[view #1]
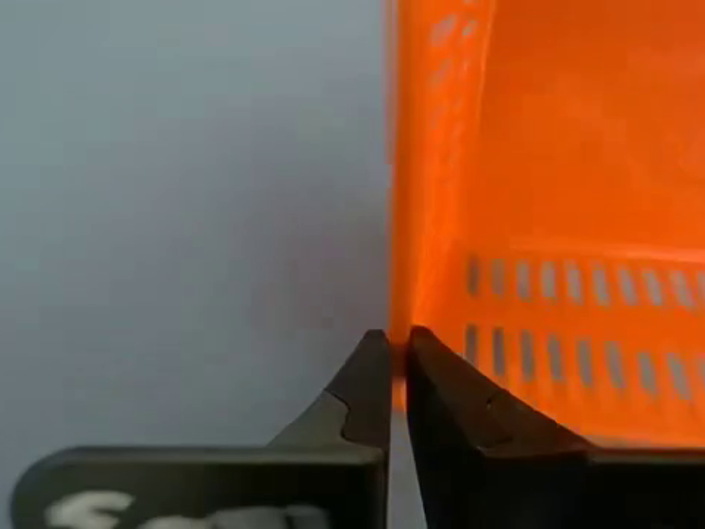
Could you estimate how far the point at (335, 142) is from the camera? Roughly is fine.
Depth: 14 centimetres.
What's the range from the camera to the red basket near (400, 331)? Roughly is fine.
10 centimetres or so.
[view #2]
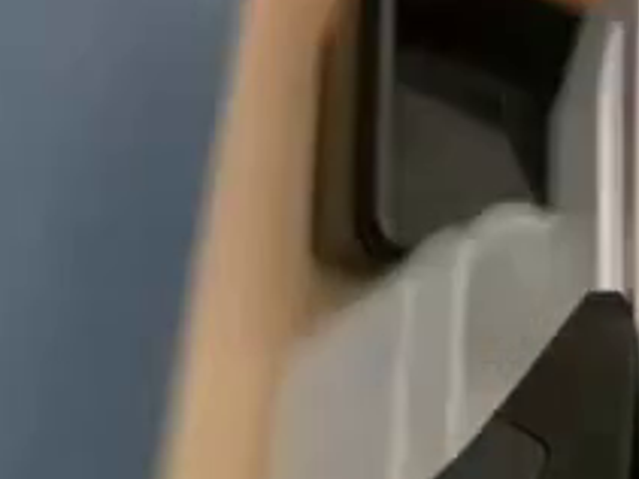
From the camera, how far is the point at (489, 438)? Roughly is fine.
I'd estimate 7 centimetres.
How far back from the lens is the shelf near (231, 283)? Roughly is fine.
Looks like 33 centimetres.
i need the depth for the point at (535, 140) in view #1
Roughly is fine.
About 16 centimetres from the camera.
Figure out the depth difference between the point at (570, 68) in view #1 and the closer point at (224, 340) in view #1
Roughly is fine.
The point at (570, 68) in view #1 is farther by 5 centimetres.
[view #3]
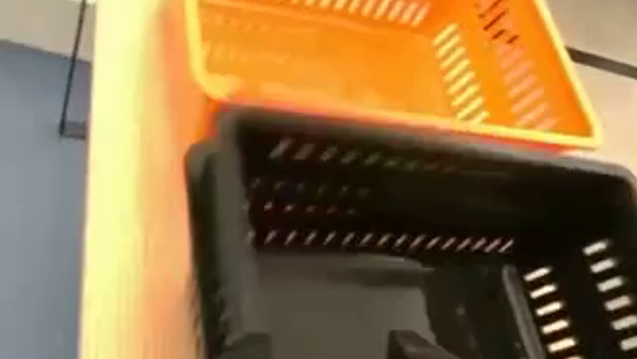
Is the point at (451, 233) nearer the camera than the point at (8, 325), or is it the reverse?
Should be the point at (451, 233).
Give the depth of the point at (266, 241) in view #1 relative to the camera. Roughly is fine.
It's about 12 centimetres away.
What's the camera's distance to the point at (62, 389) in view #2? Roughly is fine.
Close to 45 centimetres.
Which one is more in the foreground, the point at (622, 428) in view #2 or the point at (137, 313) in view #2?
Should be the point at (622, 428) in view #2.
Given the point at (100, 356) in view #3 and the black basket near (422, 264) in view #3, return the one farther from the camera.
The black basket near (422, 264) in view #3 is further.
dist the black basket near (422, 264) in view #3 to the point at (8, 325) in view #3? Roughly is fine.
roughly 21 centimetres
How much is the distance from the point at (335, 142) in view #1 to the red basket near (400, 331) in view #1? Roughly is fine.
I get 6 centimetres.
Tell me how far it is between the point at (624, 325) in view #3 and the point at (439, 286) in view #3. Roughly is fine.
It's about 6 centimetres.
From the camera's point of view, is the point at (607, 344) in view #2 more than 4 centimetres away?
yes
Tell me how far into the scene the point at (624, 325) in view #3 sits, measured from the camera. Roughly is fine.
I'd estimate 22 centimetres.
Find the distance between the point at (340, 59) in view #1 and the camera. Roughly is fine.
Depth: 15 centimetres.
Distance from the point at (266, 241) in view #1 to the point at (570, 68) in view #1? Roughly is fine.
Looks like 12 centimetres.
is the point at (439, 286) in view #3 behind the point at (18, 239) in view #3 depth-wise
no
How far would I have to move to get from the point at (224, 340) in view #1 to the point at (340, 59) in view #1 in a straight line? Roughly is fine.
Roughly 10 centimetres in a straight line.
